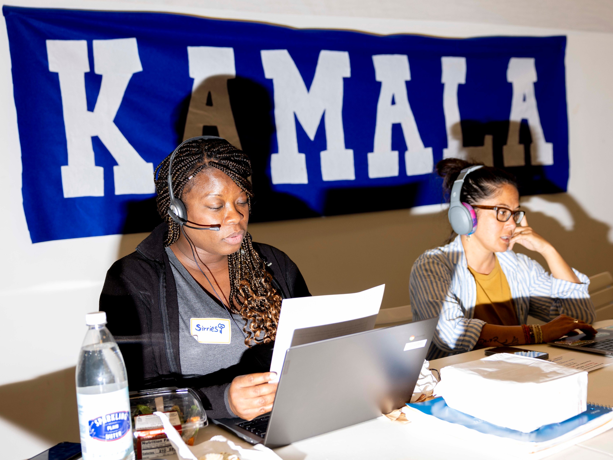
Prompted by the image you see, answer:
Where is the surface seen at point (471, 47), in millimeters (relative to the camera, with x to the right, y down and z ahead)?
(962, -1062, 3076)

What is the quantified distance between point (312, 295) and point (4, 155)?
152 cm

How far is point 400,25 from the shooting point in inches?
113

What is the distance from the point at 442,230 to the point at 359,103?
0.88 meters

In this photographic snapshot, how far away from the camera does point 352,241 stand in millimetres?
2825

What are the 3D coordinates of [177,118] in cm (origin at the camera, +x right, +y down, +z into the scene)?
(-57, -49, 236)

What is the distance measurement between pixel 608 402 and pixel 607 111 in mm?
3125

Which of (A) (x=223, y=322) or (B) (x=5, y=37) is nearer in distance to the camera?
(A) (x=223, y=322)

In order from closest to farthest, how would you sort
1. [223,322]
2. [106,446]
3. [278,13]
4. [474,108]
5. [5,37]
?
[106,446], [223,322], [5,37], [278,13], [474,108]

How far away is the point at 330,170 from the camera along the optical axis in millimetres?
2694

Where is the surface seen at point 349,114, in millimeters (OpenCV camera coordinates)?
(222, -597, 2745)

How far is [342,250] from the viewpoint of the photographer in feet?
9.19

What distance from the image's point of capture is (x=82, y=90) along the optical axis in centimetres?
219

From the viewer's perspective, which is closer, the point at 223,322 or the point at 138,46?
the point at 223,322

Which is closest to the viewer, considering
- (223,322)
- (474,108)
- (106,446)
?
(106,446)

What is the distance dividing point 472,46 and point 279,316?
254cm

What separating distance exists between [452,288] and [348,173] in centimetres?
94

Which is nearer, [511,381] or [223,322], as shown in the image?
[511,381]

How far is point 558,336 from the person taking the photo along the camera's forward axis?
5.66 ft

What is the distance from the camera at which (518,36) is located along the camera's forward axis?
10.7 ft

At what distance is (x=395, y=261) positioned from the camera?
297 centimetres

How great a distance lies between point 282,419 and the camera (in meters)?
0.98

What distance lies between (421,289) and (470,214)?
35cm
